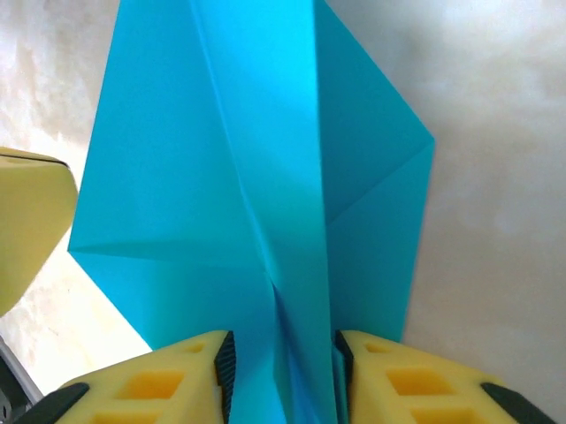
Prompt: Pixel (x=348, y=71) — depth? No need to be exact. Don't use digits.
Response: three inches

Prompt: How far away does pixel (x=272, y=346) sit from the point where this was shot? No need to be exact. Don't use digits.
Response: four inches

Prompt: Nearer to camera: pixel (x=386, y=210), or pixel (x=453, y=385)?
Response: pixel (x=453, y=385)

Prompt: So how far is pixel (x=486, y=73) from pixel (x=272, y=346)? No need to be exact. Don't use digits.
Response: three inches

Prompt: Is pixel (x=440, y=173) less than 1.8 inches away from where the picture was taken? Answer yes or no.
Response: no

